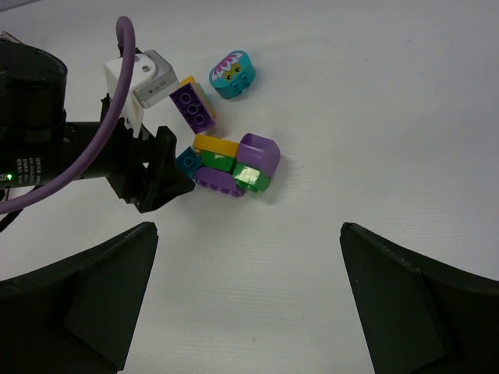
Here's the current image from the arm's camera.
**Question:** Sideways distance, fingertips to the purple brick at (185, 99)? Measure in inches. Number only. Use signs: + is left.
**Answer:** 3.1

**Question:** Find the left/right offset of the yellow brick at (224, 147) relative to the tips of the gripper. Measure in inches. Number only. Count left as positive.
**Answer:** 1.2

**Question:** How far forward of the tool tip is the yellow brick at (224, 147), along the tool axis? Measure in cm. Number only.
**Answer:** 20.7

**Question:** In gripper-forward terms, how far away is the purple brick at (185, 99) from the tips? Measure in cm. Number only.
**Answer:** 25.9

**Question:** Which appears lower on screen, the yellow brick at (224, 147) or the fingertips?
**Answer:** the fingertips

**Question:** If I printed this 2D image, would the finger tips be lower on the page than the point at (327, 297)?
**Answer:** no

